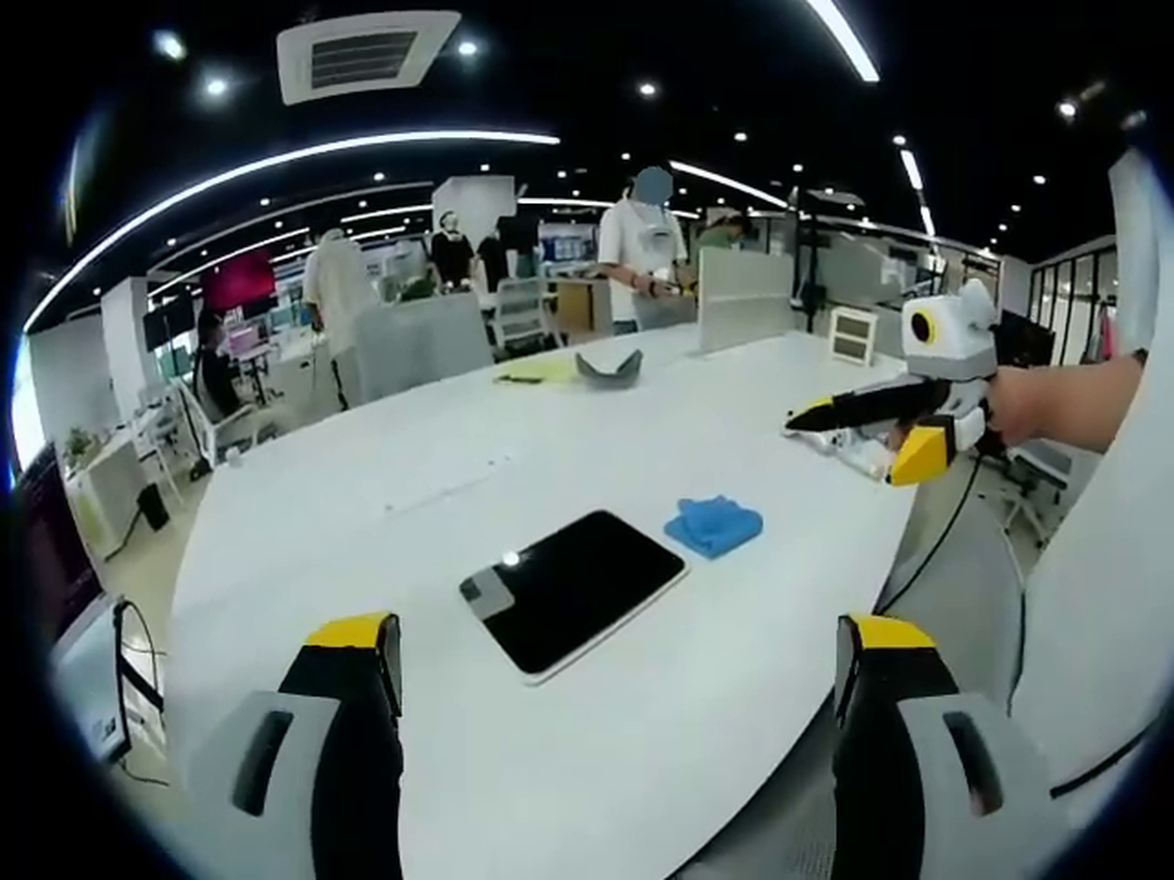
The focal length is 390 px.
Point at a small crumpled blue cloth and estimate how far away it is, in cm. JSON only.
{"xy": [716, 527], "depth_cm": 48.8}
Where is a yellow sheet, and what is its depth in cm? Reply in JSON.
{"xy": [532, 373], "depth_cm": 112.3}
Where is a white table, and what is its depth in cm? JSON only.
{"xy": [369, 495], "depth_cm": 57.9}
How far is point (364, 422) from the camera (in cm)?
86.0
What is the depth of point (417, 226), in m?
5.396
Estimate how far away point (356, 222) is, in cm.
485.2
